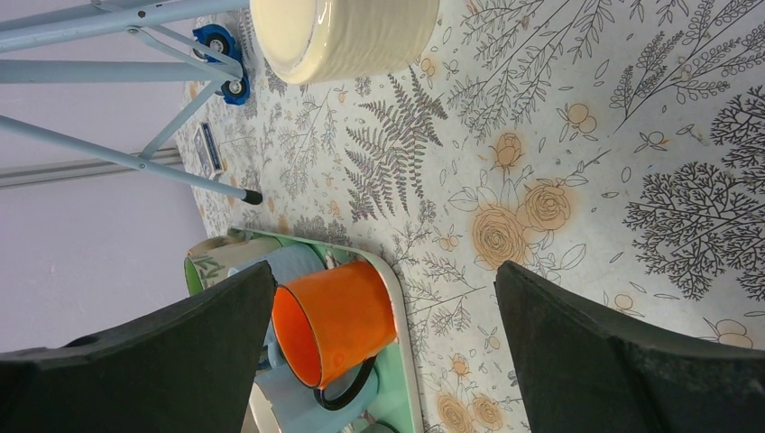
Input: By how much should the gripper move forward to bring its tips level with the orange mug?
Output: Approx. 58 millimeters.
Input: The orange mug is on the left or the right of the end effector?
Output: Left.
